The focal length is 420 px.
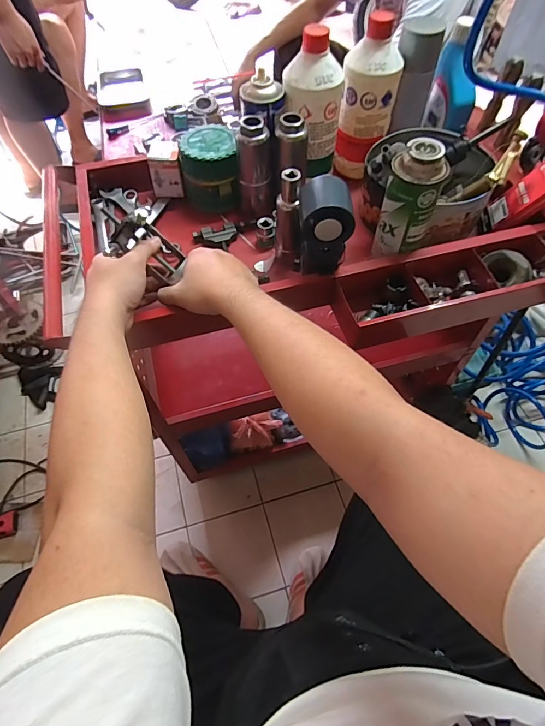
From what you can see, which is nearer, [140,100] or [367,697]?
[367,697]

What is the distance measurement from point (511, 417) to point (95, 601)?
1.29 meters

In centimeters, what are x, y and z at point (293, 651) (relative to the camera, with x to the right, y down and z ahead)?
(2.0, 27.6, 39.7)

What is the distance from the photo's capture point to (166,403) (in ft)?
2.87

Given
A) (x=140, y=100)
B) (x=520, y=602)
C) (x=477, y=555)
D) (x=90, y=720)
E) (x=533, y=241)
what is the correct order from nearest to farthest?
(x=90, y=720)
(x=520, y=602)
(x=477, y=555)
(x=533, y=241)
(x=140, y=100)

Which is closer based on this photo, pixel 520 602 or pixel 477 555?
pixel 520 602

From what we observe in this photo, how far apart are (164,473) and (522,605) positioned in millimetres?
1059

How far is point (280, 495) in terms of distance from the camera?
1115mm

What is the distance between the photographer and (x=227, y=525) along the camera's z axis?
1.09 m

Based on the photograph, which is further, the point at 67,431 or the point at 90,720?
the point at 67,431

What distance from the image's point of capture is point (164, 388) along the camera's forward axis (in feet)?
2.90

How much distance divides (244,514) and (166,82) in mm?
2080

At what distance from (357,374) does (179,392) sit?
62.5 cm

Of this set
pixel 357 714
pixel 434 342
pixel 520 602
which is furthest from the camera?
pixel 434 342

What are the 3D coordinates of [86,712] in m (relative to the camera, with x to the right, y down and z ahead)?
(-0.078, 0.146, 0.173)

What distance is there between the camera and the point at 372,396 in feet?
0.96

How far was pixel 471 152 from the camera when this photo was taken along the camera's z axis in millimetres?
670

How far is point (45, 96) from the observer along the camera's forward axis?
1416 mm

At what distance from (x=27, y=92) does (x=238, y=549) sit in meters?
1.59

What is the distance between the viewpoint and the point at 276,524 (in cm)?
108.3

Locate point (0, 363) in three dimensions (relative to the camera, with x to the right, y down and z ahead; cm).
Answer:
(-86.9, 0.3, 132.5)

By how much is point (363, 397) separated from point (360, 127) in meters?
0.56

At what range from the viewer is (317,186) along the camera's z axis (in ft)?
1.60
